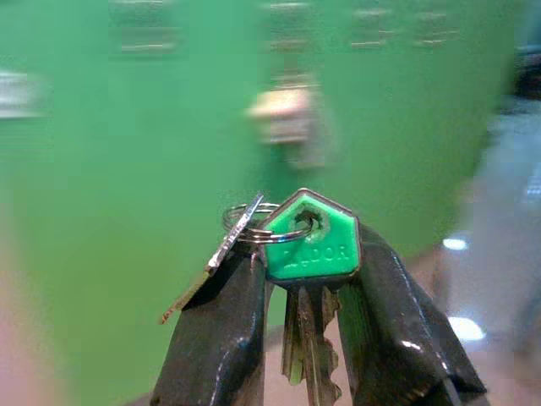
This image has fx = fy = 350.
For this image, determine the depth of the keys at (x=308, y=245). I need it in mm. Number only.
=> 78
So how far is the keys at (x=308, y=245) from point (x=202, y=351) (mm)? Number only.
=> 32
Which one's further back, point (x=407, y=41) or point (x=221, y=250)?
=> point (x=407, y=41)
